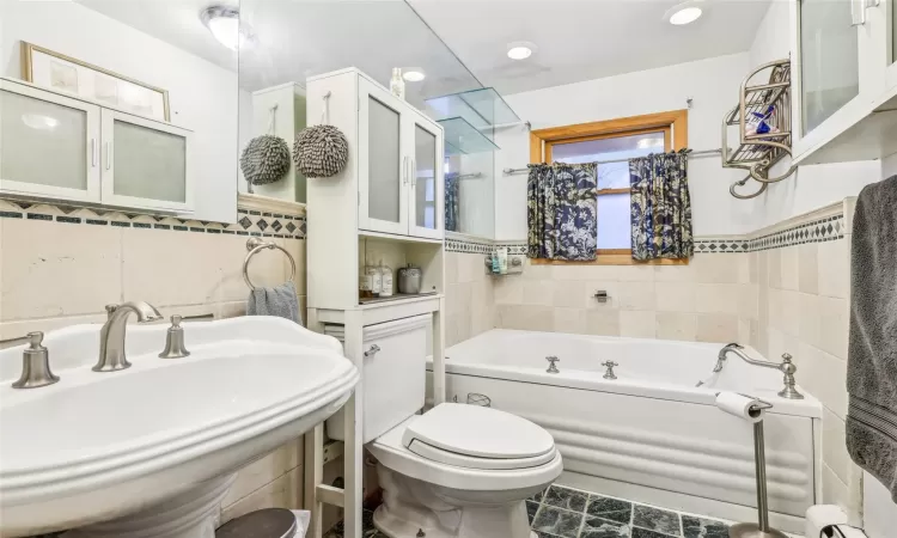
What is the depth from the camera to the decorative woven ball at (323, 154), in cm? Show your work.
Opposite edges: (291, 152), (349, 152)
Real size parallel to the image plane: about 18.0 cm
Apparent size = 349 - 291 = 58 px
Focal length: about 410 px
Distance from the camera = focal length * real size / apparent size = 410 * 18.0 / 58 = 127.2 cm
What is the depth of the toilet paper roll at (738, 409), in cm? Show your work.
Opposite edges: (716, 395), (763, 414)
Real size parallel to the image plane: about 17.8 cm
Apparent size = sqrt((763 - 716)^2 + (414 - 395)^2) = 51 px
Distance from the camera = focal length * real size / apparent size = 410 * 17.8 / 51 = 143.1 cm
